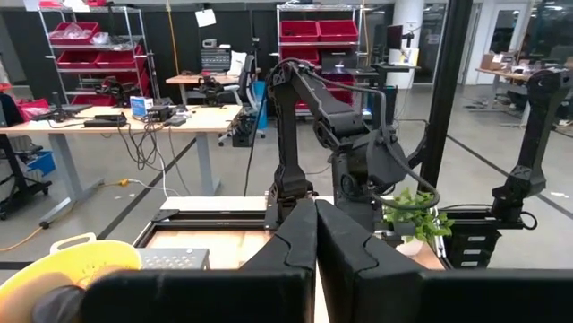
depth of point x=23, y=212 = 2.4 metres
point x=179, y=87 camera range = 4.7 metres
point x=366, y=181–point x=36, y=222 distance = 2.9 metres
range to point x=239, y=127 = 2.2 metres
